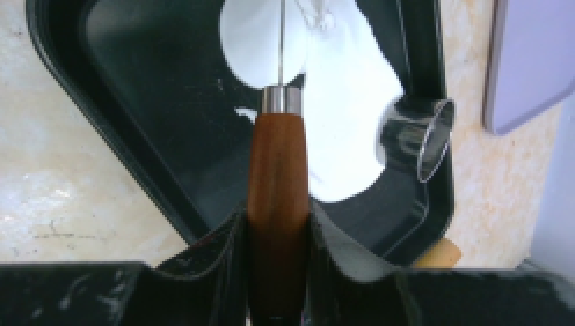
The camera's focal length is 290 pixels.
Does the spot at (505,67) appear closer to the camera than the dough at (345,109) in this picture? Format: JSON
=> {"answer": false}
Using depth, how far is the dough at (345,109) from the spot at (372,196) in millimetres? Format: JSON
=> {"answer_mm": 102}
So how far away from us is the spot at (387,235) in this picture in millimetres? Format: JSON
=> {"answer_mm": 320}
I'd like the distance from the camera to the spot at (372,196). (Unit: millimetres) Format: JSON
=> {"answer_mm": 287}
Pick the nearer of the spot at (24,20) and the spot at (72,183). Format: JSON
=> {"answer": "spot at (24,20)"}
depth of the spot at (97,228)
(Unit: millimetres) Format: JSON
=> {"answer_mm": 173}
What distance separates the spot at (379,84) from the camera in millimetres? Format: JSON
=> {"answer_mm": 233}
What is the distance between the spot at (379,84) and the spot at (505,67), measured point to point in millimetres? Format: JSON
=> {"answer_mm": 195}
